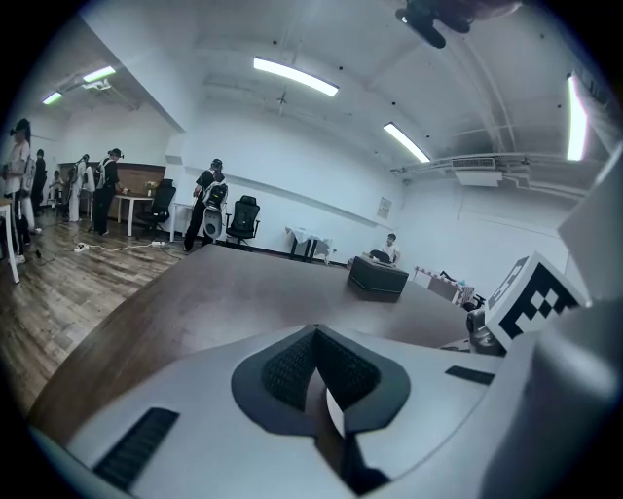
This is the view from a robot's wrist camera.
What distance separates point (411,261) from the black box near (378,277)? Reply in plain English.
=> About 4.06 meters.
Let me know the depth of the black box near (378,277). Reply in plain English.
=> The depth is 0.54 meters.
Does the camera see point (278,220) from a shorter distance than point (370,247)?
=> yes
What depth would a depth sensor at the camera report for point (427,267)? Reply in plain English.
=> I'd estimate 3.27 meters.
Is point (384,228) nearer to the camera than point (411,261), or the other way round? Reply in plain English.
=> Point (411,261) is closer to the camera.
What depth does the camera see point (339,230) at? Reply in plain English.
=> 3.89 meters from the camera.
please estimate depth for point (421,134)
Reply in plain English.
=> Approximately 2.23 meters.
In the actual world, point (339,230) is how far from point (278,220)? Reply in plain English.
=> Best guess: 1.60 meters.
